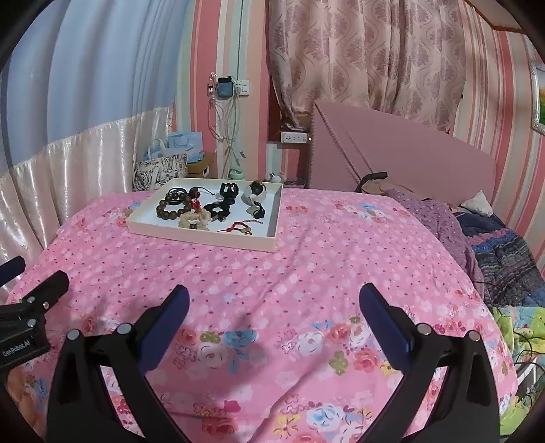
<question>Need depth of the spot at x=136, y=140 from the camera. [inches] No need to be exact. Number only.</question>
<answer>26</answer>
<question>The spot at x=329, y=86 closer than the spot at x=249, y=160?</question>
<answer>yes</answer>
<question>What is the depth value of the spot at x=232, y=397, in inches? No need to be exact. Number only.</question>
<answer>6</answer>
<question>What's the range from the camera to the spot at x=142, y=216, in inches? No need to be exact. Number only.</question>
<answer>17</answer>
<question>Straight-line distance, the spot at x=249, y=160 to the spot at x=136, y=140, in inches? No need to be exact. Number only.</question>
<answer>26</answer>
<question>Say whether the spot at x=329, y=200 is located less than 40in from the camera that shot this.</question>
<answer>yes</answer>
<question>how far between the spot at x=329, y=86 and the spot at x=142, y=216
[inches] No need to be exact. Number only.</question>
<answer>43</answer>
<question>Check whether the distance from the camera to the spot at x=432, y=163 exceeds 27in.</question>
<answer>yes</answer>
